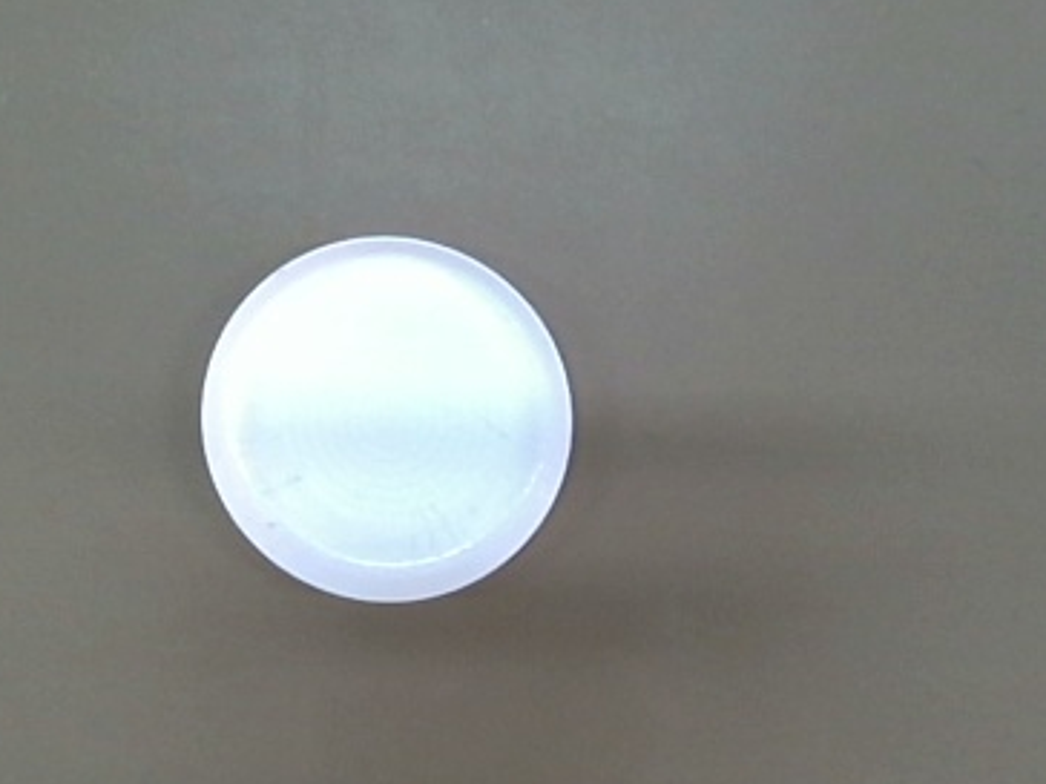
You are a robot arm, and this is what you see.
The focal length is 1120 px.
(1) will need to grip the pink plate, how wide is it
Give it in cm. Digits only.
Solution: 18.7
